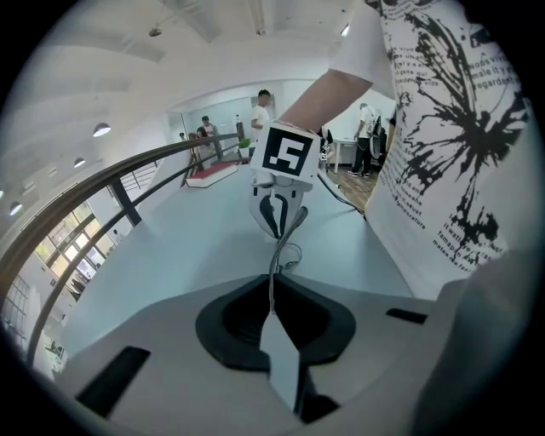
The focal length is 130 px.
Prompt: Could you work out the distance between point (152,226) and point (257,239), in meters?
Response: 0.409 meters

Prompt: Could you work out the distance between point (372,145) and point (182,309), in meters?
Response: 3.322 meters

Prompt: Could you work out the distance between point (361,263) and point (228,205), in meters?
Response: 0.392 meters

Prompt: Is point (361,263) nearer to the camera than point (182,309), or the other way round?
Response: Point (182,309)

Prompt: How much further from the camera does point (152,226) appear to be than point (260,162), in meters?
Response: 0.207 meters

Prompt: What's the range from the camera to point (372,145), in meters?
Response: 2.048 meters

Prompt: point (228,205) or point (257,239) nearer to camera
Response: Point (257,239)

